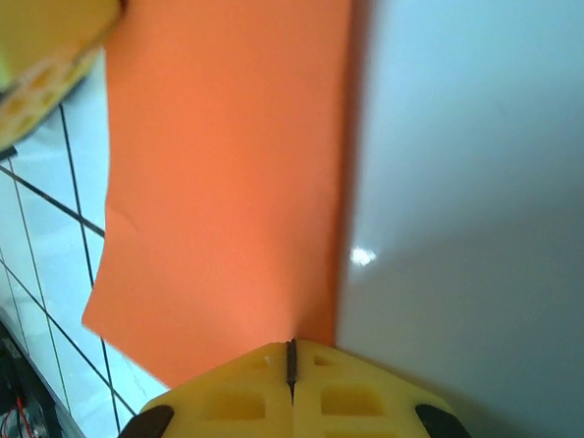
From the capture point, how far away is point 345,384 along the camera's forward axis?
0.071m

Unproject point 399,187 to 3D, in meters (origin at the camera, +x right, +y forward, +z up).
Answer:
(0.018, 0.067, 0.005)

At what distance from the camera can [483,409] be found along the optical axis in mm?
67

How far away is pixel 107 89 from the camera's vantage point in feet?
0.410

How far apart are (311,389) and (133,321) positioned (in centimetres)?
11.5

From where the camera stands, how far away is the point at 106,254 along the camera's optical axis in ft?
0.522

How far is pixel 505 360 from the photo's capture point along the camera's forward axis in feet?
0.204

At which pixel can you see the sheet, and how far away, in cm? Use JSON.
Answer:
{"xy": [225, 177], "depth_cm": 9.6}

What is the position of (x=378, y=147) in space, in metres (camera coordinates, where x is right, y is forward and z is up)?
(0.015, 0.067, 0.012)

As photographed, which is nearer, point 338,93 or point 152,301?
point 338,93

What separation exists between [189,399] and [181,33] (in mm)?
82

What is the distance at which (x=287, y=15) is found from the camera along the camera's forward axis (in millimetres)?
73

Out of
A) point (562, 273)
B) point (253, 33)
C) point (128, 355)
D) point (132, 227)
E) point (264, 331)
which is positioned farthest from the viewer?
point (128, 355)

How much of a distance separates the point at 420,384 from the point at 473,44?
0.059 metres

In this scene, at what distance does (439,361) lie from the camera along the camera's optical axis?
0.231ft

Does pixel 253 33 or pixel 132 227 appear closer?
pixel 253 33

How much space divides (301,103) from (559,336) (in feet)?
0.188

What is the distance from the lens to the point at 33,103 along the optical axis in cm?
10.6
